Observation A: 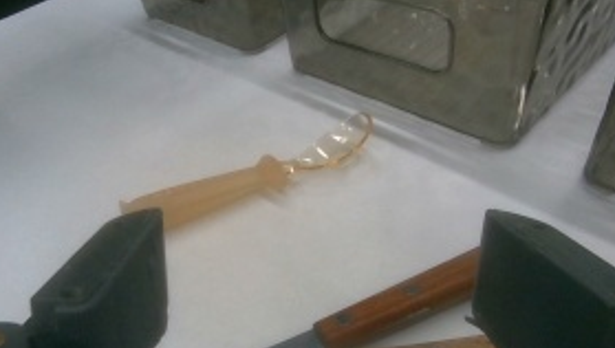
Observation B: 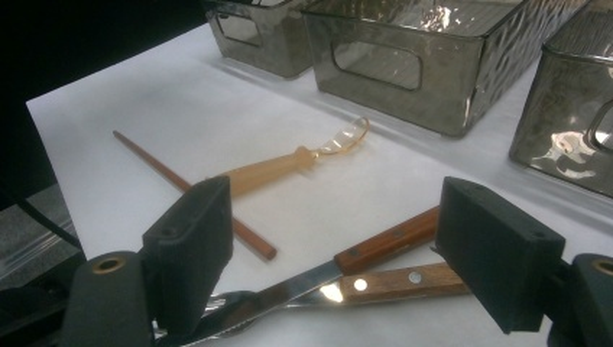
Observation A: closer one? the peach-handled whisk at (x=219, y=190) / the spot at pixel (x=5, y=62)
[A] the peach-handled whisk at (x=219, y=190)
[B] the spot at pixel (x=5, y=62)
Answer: [A]
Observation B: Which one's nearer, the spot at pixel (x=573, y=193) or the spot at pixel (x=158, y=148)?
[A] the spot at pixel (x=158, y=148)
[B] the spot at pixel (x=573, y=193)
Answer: [B]
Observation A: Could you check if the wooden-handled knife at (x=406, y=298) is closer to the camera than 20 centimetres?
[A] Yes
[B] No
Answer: [A]
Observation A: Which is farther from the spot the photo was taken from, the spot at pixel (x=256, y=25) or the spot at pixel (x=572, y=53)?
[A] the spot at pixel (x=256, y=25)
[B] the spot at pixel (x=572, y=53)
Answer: [A]
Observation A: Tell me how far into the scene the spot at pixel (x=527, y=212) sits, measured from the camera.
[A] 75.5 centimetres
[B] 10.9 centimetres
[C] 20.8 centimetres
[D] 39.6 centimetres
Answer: [C]
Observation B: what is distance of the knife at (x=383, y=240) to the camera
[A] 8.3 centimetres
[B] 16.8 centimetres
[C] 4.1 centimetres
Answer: [B]
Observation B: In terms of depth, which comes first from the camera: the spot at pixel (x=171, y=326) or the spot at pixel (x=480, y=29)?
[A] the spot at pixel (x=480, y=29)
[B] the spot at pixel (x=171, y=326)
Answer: [B]
